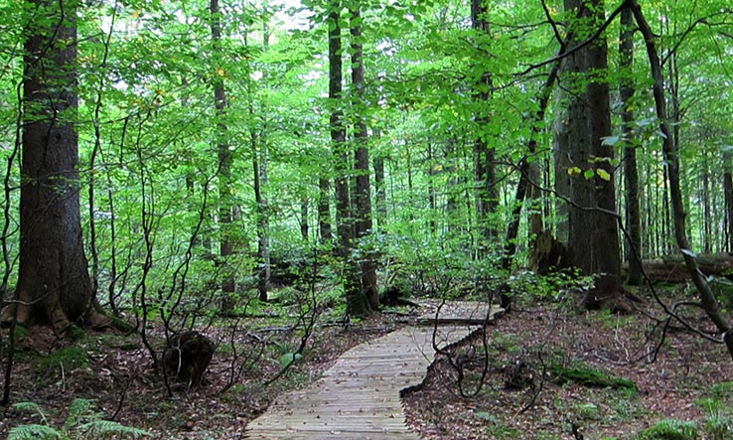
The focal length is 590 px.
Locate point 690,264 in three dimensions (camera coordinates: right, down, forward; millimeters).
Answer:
(2031, 280, 3543)

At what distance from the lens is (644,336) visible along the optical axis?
9304mm

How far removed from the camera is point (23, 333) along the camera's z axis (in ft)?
27.4

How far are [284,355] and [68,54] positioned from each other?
5.60m

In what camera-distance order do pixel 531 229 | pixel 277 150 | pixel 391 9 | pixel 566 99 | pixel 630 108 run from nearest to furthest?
pixel 630 108, pixel 391 9, pixel 566 99, pixel 277 150, pixel 531 229

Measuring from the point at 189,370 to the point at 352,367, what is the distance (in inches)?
91.1

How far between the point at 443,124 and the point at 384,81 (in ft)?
2.85

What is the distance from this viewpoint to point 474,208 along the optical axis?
848 inches

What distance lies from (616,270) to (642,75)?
4997mm

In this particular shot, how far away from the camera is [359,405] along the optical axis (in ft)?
22.6

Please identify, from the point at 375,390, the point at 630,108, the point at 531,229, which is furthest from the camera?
the point at 531,229

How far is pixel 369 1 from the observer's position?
6788 mm

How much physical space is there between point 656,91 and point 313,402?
5.29m

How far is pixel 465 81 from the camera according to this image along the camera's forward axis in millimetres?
6715

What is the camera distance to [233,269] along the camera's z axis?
38.9ft

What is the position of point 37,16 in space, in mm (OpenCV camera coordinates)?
(-3550, -2202, 6586)

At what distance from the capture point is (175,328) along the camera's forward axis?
36.1 feet

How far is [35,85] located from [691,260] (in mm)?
8520

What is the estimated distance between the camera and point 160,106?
29.9ft

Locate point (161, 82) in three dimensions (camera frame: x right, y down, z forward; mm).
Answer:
(-3107, -2084, 9136)

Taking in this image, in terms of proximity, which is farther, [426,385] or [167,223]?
[167,223]

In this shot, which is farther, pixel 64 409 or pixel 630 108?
pixel 64 409
